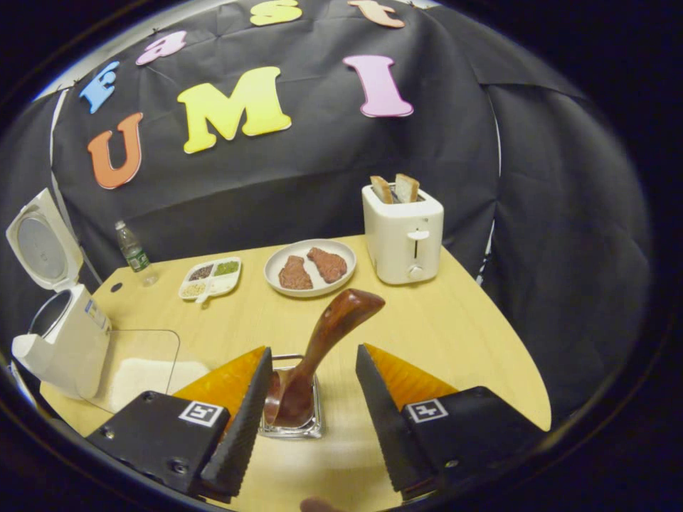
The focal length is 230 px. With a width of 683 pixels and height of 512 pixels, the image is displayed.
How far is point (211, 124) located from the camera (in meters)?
0.52

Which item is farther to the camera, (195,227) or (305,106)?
(195,227)

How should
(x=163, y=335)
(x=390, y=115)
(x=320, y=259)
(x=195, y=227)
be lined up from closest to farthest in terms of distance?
(x=163, y=335)
(x=320, y=259)
(x=390, y=115)
(x=195, y=227)

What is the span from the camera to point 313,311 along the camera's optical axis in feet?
1.27

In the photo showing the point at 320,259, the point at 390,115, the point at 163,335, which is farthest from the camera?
the point at 390,115

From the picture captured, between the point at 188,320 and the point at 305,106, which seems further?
the point at 305,106

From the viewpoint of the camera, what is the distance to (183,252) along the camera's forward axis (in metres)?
0.67

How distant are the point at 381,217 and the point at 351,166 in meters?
0.37

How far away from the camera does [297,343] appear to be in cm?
32.4

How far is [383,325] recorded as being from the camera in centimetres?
34.6

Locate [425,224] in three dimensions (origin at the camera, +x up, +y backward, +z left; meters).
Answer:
(0.059, -0.361, -0.141)

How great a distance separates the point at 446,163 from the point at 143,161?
1.05 meters

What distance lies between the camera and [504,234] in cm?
74.6

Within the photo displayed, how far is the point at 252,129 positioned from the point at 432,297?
0.69m

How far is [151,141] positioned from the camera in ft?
1.54

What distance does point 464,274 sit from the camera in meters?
0.44

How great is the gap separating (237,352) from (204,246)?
0.53m

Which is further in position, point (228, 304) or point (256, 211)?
point (256, 211)

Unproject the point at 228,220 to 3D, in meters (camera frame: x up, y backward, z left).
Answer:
(0.133, -0.659, 0.356)

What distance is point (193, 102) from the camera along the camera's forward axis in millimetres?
455

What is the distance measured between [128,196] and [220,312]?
25.66 inches

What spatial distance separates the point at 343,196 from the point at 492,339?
23.35 inches

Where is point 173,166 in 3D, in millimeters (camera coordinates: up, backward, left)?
(342, -537, 528)
